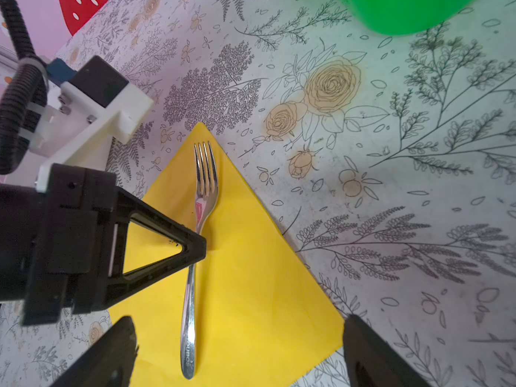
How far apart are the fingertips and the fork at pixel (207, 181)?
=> 14.0 centimeters.
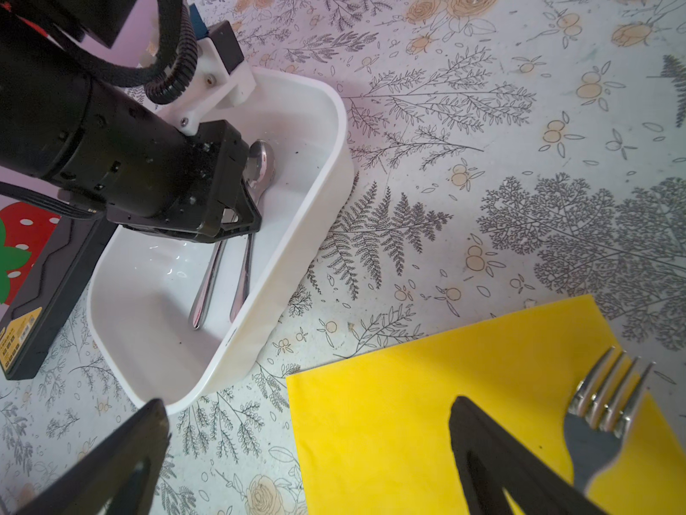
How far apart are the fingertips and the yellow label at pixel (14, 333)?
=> 44.4 centimeters.
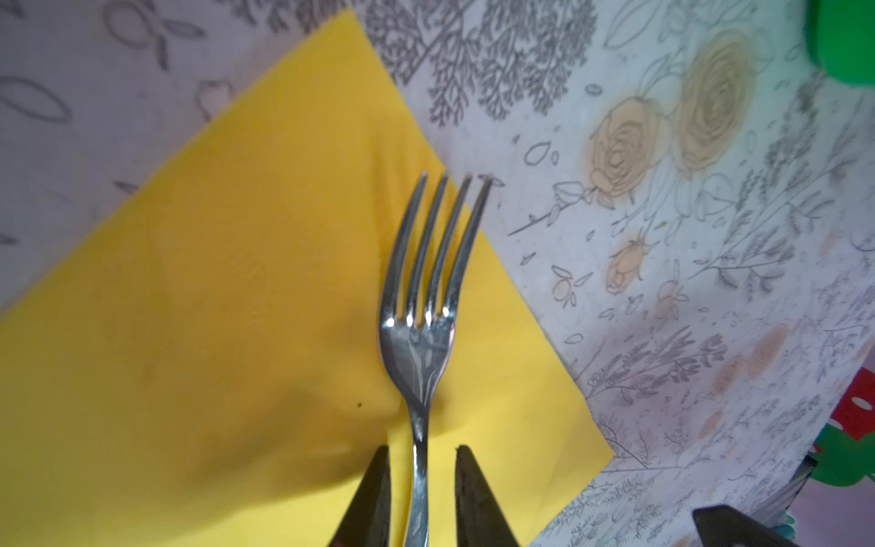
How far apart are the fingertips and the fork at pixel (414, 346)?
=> 3.7 centimeters.
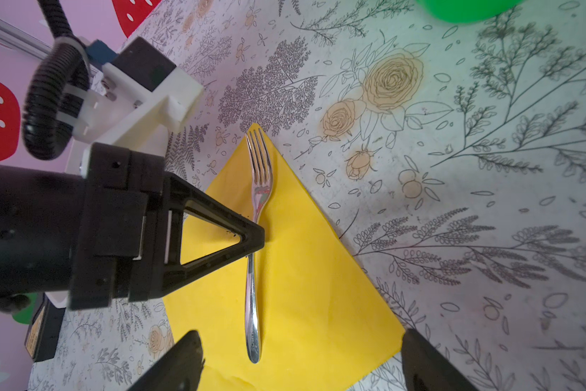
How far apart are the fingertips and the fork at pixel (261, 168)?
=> 14.6 centimeters.
